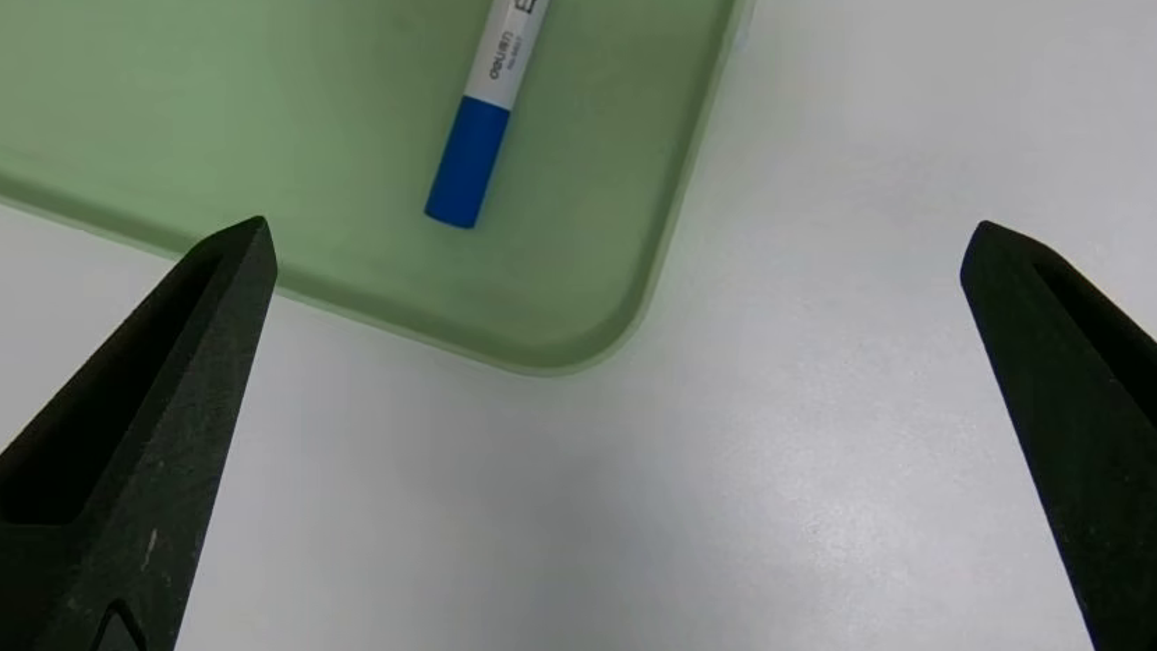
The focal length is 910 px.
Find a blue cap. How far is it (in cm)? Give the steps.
Pixel: (477, 130)
Endpoints: (447, 224), (487, 102)
Size in the image = √((487 − 447)² + (224 − 102)²) = 128 px
Actual size ≈ 3.8 cm
Distance = focal length × actual size / size in the image = 910 × 3.8 / 128 = 27.0 cm
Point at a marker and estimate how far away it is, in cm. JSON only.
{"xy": [513, 9], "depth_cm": 26.4}
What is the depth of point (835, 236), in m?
0.272
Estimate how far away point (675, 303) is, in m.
0.282
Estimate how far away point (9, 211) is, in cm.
31.5
